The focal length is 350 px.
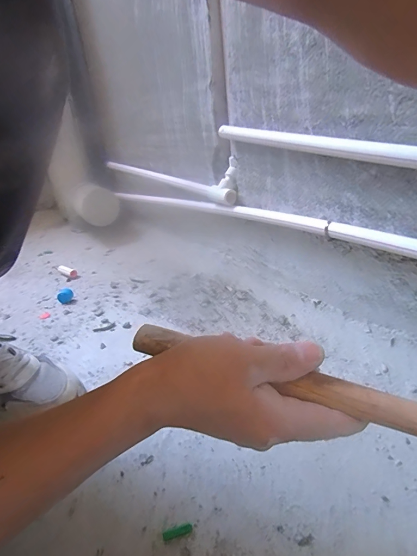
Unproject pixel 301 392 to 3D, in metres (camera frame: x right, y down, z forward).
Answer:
(0.065, 0.081, 0.245)

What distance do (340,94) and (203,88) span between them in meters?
0.299

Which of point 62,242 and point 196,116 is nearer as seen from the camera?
point 196,116

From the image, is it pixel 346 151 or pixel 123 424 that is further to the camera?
pixel 346 151

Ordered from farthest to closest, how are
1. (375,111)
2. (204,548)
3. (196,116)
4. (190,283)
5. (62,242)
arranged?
(62,242)
(190,283)
(196,116)
(375,111)
(204,548)

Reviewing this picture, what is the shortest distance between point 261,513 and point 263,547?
0.027 meters

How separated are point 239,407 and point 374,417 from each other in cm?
9.3

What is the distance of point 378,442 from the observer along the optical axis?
14.40 inches

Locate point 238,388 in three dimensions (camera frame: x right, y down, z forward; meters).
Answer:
(0.019, 0.069, 0.217)

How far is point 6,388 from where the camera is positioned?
427mm

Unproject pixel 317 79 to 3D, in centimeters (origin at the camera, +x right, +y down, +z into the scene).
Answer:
(13.2, -24.2, 42.4)

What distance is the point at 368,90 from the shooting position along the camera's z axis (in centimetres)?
37.6

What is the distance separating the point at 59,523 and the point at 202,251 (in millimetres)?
601

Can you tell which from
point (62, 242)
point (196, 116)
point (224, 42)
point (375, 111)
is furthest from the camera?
point (62, 242)

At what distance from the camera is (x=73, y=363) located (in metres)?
0.550

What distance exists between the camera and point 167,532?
313mm

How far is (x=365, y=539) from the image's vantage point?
0.293 metres

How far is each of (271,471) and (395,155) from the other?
1.139 ft

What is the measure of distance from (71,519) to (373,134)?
0.504m

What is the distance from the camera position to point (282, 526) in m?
0.308

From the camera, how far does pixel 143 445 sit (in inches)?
15.63

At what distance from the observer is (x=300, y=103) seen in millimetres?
454

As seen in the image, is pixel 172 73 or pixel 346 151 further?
pixel 172 73
